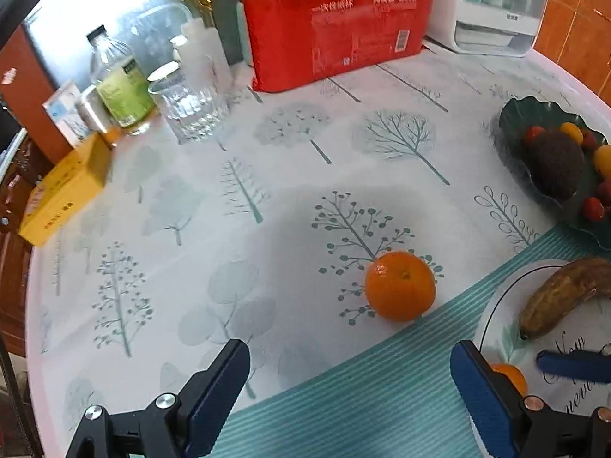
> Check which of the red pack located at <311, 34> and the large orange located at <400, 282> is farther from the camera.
the red pack
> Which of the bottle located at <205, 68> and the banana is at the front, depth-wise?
the banana
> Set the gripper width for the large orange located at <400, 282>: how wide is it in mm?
44 millimetres
